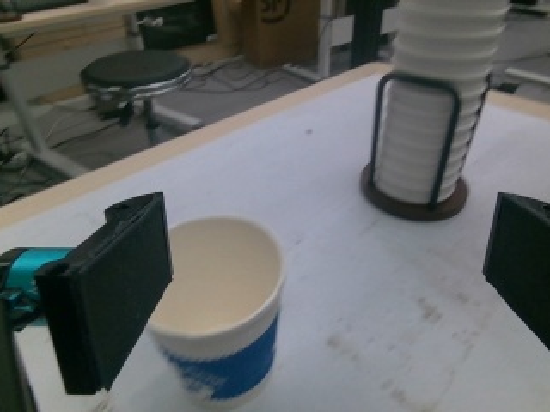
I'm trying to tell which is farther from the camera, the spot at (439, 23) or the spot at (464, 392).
It's the spot at (439, 23).
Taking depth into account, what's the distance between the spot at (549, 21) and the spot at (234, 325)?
Somewhere around 475.5 centimetres.
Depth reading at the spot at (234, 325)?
Close to 15.8 centimetres.
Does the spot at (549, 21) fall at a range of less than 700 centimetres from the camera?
yes
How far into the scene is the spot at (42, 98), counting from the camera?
Around 221.0 centimetres.
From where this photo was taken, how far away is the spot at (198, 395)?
Looks like 20.7 centimetres.
